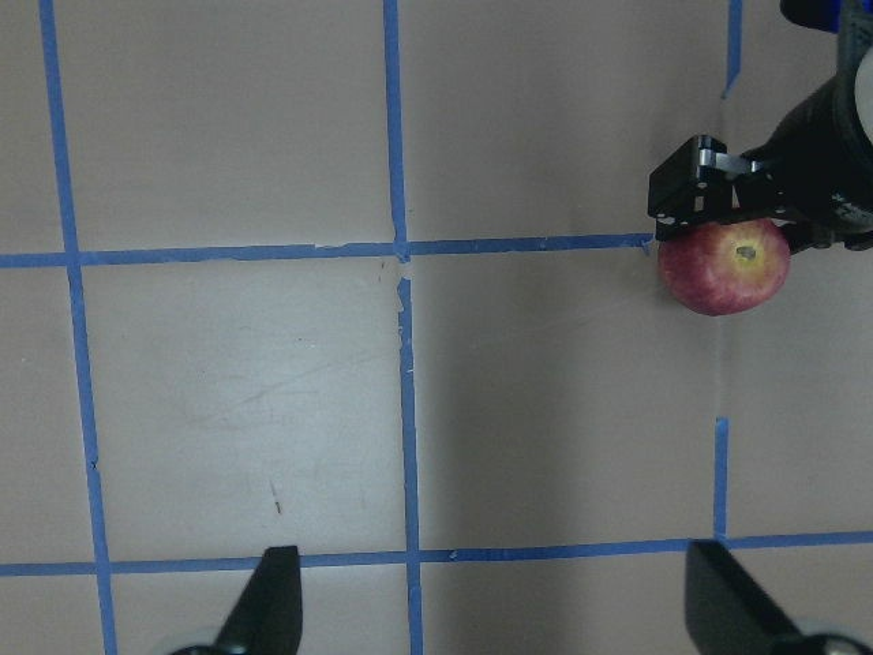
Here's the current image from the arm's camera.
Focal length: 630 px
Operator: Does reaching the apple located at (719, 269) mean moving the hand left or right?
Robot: right
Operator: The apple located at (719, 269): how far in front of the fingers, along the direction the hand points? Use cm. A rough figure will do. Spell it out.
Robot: twenty-five centimetres
